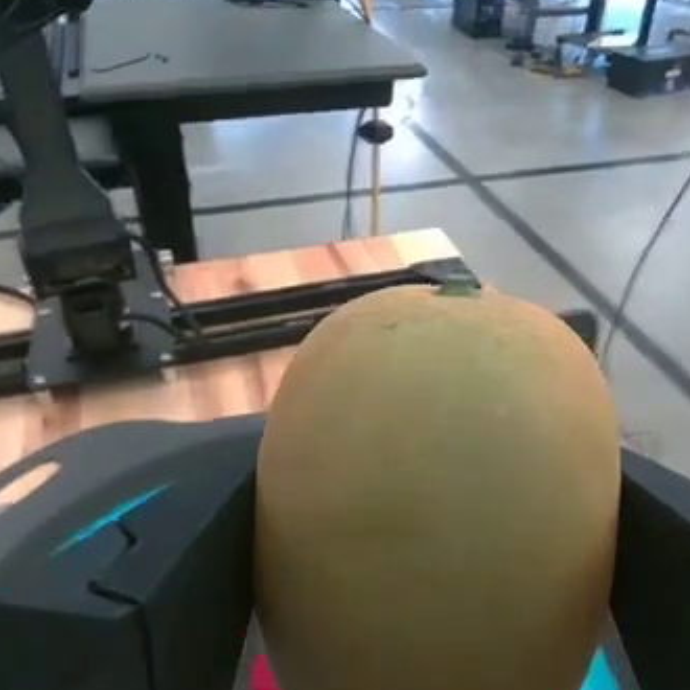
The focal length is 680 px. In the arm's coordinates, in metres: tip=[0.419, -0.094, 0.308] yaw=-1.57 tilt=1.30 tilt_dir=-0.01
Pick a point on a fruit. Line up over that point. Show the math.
Fruit: at (438, 517)
Where the gripper would land: (440, 462)
Offset right in the picture ≈ -0.003 m
Offset up in the picture ≈ -0.026 m
Picture right, in the arm's axes = (cos(yaw), sin(yaw)) = (cos(-1.57), sin(-1.57)) = (0.001, -1.000)
Picture up, in the arm's axes = (-sin(yaw), cos(yaw)) = (1.000, 0.001)
Move = offset right × picture right + offset up × picture up = -0.003 × (0.001, -1.000) + (-0.026) × (1.000, 0.001) = (-0.026, 0.003) m
Goal = tip + move = (0.419, -0.094) + (-0.026, 0.003) = (0.393, -0.091) m
Distance to move = √((-0.026)² + 0.003²) = 0.026 m
Lined up to begin with (within 0.02 m)? 0.026 ≥ 0.02, so no
